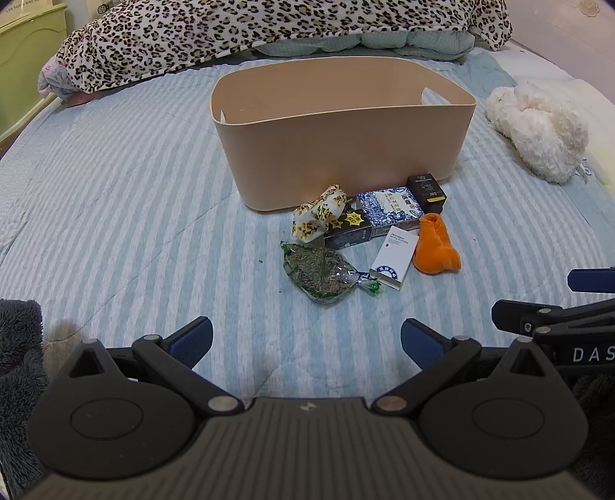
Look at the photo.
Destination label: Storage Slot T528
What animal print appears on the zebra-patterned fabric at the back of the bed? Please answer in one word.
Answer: Leopard.
camera to the striped bed at pixel 135,215 distance pls
Answer in cm. Tell me briefly.
Answer: About 31.1cm.
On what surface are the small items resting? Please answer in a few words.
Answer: A striped, quilted bedcover.
Tell me how far it is between the orange sock at pixel 436,246 and the beige bin at pixel 342,154. Answer in cm. Answer in a sentence.
Answer: I get 12.3cm.
Which is nearer in depth, the herb packet at pixel 321,275 or the spot at pixel 460,471? Answer in a sentence.
Answer: The spot at pixel 460,471 is in front.
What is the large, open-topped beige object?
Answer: It is a plastic storage bin.
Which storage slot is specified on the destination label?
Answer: The destination label specifies storage slot T528.
